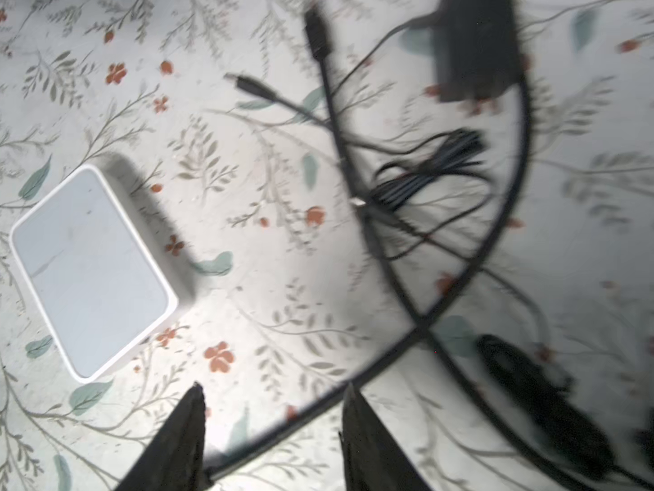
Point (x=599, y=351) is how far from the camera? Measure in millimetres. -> 173mm
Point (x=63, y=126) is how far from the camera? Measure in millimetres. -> 184mm
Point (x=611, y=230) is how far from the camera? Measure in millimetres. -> 180mm
